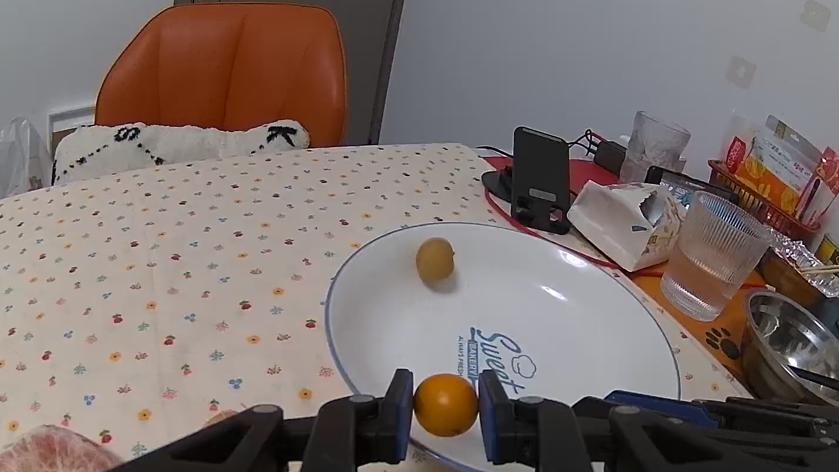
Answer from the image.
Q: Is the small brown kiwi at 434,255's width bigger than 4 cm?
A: no
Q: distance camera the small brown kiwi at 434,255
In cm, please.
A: The small brown kiwi at 434,255 sits about 28.6 cm away.
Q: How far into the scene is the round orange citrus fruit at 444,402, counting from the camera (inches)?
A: Around 5.3 in.
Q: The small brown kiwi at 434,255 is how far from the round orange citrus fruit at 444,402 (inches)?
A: Roughly 6.3 in.
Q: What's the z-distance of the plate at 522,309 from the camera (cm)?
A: The depth is 30.2 cm.
